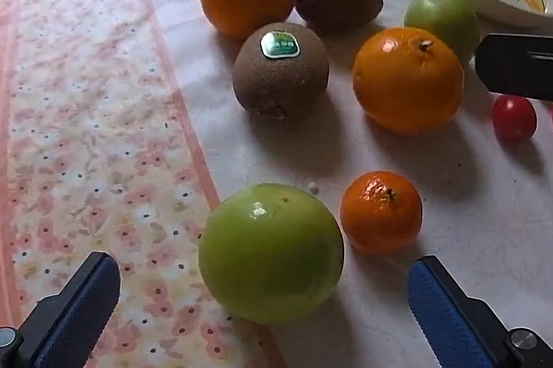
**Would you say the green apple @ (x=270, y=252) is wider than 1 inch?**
yes

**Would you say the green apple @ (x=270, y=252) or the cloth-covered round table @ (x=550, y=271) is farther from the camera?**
cloth-covered round table

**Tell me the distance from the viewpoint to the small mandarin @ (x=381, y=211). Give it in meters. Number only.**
0.149

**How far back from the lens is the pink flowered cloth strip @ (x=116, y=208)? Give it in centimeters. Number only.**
17.2

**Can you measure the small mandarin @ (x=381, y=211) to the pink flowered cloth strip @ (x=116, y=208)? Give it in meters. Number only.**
0.118

